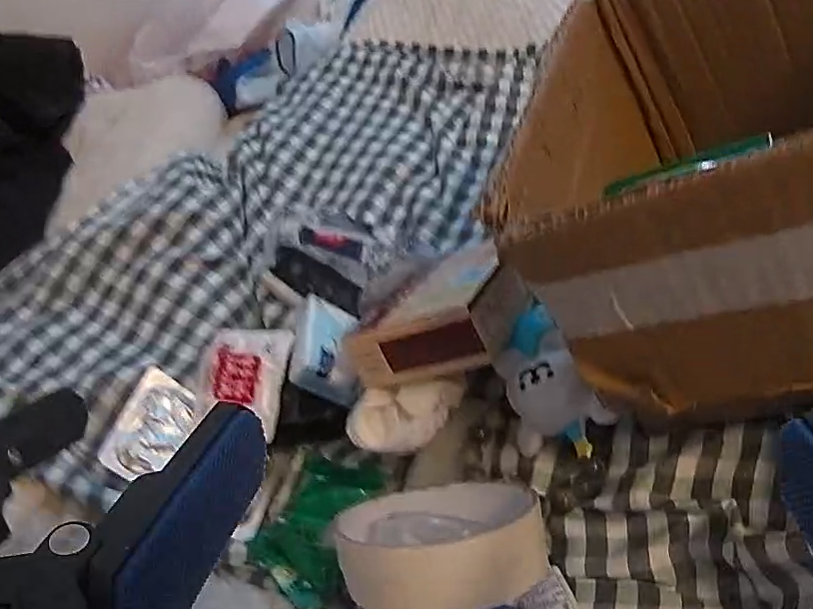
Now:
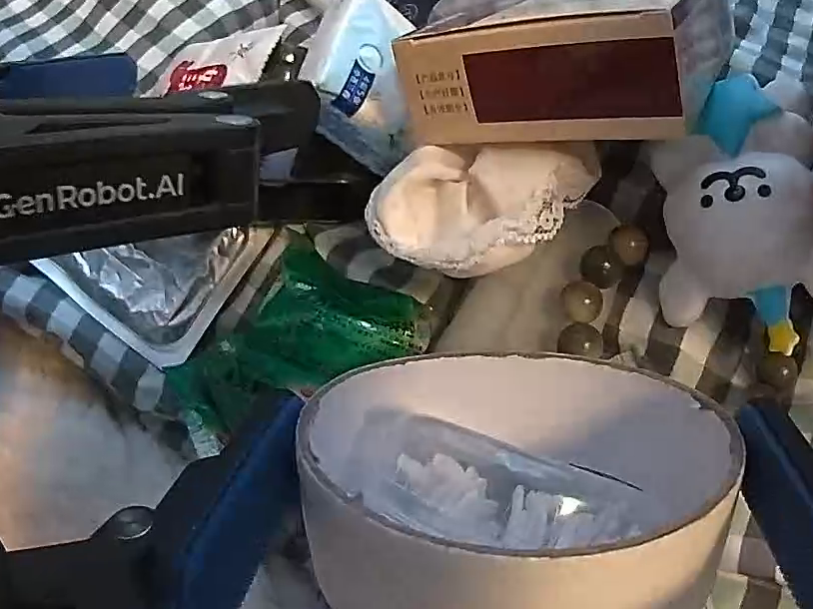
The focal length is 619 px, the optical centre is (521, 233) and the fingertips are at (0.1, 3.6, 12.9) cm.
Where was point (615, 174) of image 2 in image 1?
[483, 378]
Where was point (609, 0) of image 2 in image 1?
[444, 297]
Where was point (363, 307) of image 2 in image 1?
[358, 482]
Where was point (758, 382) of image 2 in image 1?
[582, 475]
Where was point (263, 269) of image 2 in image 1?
[291, 474]
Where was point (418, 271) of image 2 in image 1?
[382, 456]
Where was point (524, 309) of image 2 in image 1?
[444, 464]
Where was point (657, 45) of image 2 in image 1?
[465, 323]
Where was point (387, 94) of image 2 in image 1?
[343, 364]
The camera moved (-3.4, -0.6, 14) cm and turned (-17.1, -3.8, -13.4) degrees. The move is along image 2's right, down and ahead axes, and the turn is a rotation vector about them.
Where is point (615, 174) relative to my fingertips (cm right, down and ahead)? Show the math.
Same point in image 1: (483, 378)
Lens distortion: small
Without the rotation = (483, 378) rotated by (17.1, 3.8, 13.4) degrees = (514, 184)
Disparity in x = 514 − 615 = -101 px
Pixels from centre = 514 − 521 = -7 px
Depth = (focal length × move right − pixels from centre × move ahead) / disparity = (619 × (-3.4) − (-7) × 14) / (-101) = (-2104.6 − (-98)) / (-101) = -2006.6 / (-101) = 19.9 cm
Right of the camera = (x − centre x) × depth / focal length = (615 − 521) × 19.9 / 619 = 3.0 cm
Down from the camera = (y − centre y) × depth / focal length = (174 − 233) × 19.9 / 619 = -1.9 cm
From the fingertips = (right, down, depth) − fingertips = (3.0, -1.9, 19.9) − (0.1, 3.6, 12.9) = (2.9, -5.5, 7.0) cm
If I closed now, would that point be between the fingertips? no
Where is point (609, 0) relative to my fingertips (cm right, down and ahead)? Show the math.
Same point in image 1: (444, 297)
Lens distortion: small
Without the rotation = (444, 297) rotated by (17.1, 3.8, 13.4) degrees = (493, 97)
Disparity in x = 493 − 609 = -116 px
Pixels from centre = 493 − 521 = -28 px
Depth = (focal length × move right − pixels from centre × move ahead) / disparity = (619 × (-3.4) − (-28) × 14) / (-116) = (-2104.6 − (-392)) / (-116) = -1712.6 / (-116) = 14.8 cm
Right of the camera ≈ 2.2 cm
Down from the camera ≈ -5.9 cm
From the fingertips = (right, down, depth) − fingertips = (2.2, -5.9, 14.8) − (0.1, 3.6, 12.9) = (2.1, -9.5, 1.9) cm
If I closed now, would that point be between the fingertips? no
